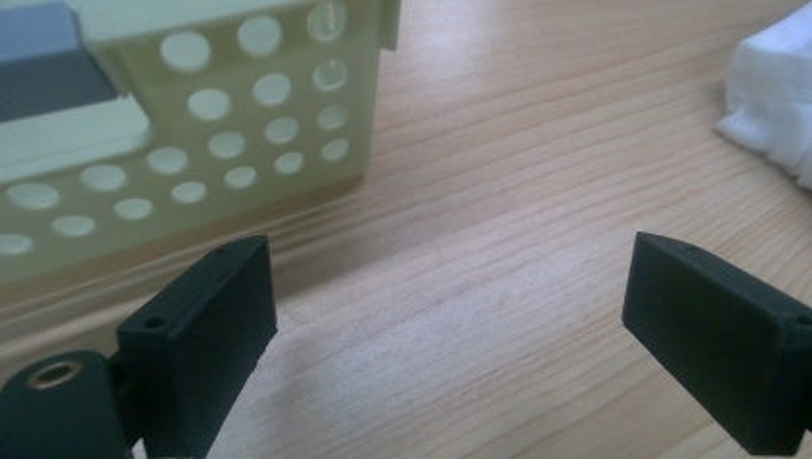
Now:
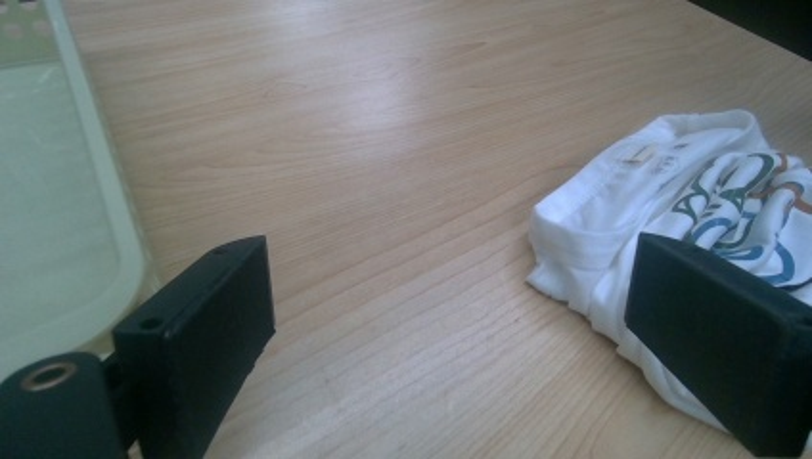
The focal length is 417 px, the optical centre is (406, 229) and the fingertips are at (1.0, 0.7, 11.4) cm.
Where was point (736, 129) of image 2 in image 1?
out of view
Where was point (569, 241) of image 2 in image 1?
[799, 70]
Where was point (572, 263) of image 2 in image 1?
[796, 97]
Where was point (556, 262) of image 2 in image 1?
[760, 106]
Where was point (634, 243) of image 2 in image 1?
out of view
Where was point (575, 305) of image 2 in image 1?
[782, 152]
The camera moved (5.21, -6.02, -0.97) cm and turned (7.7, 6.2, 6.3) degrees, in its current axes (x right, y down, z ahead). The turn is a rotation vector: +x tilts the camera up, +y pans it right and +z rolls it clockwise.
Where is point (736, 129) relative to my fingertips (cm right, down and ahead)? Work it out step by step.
Same point in image 1: out of view, so can't triangulate
Depth by eye ≈ 23.0 cm
Right of the camera ≈ 18.4 cm
Down from the camera ≈ -5.6 cm
From the fingertips = (right, down, depth) - fingertips = (18.4, -5.6, 23.0) - (1.0, 0.7, 11.4) = (17.4, -6.3, 11.6) cm
Would the fingertips close on that exact spot? no
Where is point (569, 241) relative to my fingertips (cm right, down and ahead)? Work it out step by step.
Same point in image 1: (799, 70)
Lens distortion: small
Corrected for the turn = (799, 70) rotated by (-7.7, -6.2, -6.3) degrees = (693, 108)
Parallax in y = 108 - 241 = -133 px
Pixels from centre = 108 - 229 = -121 px
Depth = (focal length × move down - pixels from centre × move ahead) / parallax = (417 × (-6.02) - (-121) × (-0.97)) / (-133) = (-2510.34 - 117.37) / (-133) = -2627.71 / (-133) = 19.8 cm
Right of the camera = (x - centre x) × depth / focal length = (569 - 406) × 19.8 / 417 = 7.7 cm
Down from the camera = (y - centre y) × depth / focal length = (241 - 229) × 19.8 / 417 = 0.6 cm
From the fingertips = (right, down, depth) - fingertips = (7.7, 0.6, 19.8) - (1.0, 0.7, 11.4) = (6.7, -0.1, 8.4) cm
Would the fingertips close on that exact spot? no
